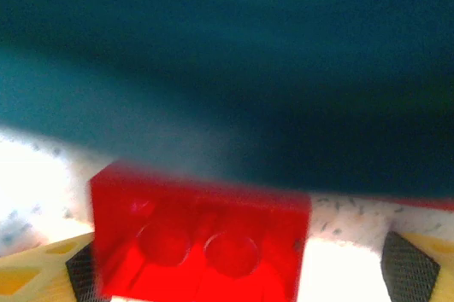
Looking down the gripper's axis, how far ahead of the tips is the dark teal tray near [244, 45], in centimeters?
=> 1.4 centimeters
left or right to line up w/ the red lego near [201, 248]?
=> left
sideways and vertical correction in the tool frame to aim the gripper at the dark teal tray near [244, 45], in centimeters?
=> left: 0.2 centimeters, then up: 5.3 centimeters
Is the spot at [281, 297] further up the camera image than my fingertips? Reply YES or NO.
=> NO
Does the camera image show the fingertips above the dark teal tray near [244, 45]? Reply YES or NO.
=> NO
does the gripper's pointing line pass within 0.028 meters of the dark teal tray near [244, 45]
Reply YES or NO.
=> NO
